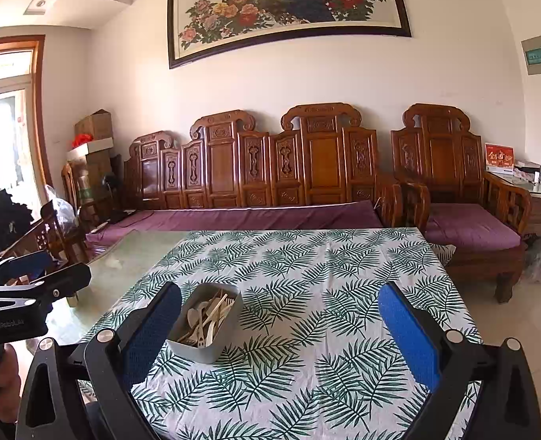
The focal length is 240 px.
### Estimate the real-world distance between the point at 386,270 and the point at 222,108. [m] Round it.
1.53

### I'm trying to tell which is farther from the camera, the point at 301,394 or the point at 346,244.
point at 346,244

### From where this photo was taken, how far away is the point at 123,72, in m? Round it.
1.68

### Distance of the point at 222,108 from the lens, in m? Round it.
1.62

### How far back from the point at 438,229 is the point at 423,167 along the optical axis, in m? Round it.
0.37

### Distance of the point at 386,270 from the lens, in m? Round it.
0.63

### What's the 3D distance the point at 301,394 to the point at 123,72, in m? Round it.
2.60

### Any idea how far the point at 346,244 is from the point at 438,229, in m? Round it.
0.53

